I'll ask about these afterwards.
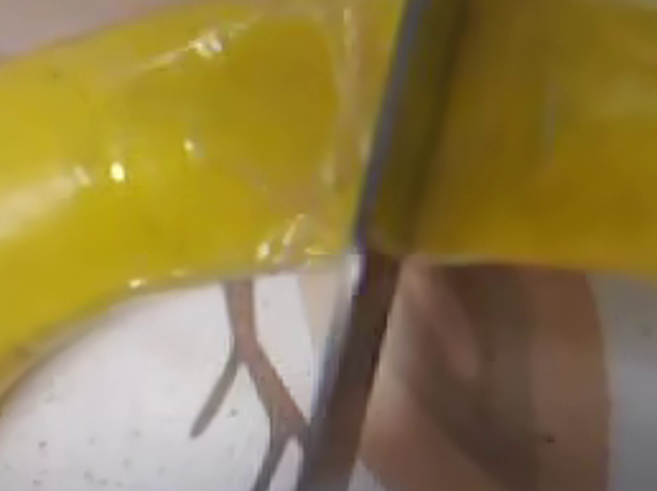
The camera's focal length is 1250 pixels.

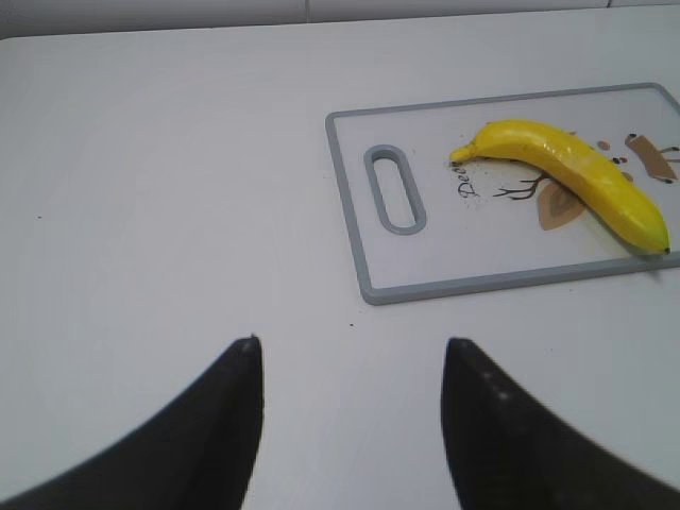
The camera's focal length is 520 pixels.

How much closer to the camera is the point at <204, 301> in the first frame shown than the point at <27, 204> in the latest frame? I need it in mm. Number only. 282
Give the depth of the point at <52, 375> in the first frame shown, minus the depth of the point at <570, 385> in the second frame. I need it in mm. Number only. -184
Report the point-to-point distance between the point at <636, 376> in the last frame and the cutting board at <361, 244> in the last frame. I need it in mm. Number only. 216
